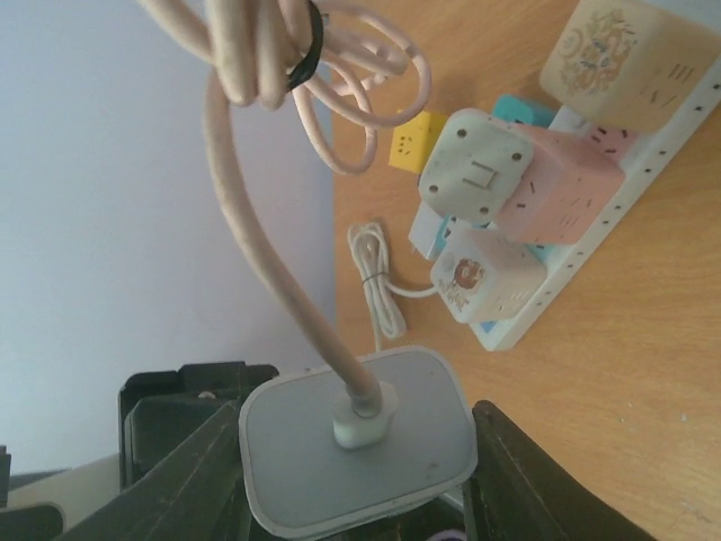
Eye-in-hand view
How far does the camera sit from the point at 678,365? Approximately 27.9cm.
Estimate the camera's range to the white strip at 548,292. Approximately 34.5cm.
Compute the depth difference, the point at 113,187 minus the point at 512,399. Approximately 25.5cm.
Taking 40cm as the threshold, is the point at 397,188 beyond it from the camera? Yep.
How far away does the point at 49,269 sit from the point where this was shot? Approximately 62.0cm.
